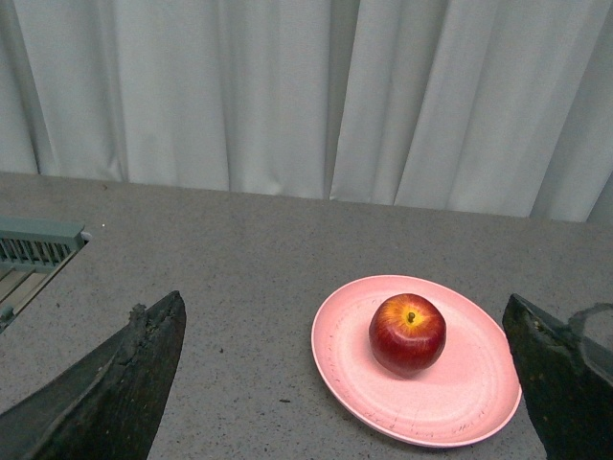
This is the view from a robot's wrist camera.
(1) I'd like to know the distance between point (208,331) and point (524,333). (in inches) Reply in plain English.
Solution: Just about 16.1 in.
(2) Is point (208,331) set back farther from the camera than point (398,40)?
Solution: No
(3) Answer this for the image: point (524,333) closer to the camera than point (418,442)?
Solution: Yes
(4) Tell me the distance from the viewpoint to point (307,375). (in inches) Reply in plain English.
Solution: 16.1 in, roughly.
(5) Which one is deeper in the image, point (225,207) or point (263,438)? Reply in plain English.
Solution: Farther: point (225,207)
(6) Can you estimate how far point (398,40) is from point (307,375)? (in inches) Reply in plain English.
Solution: The distance is about 20.0 in.
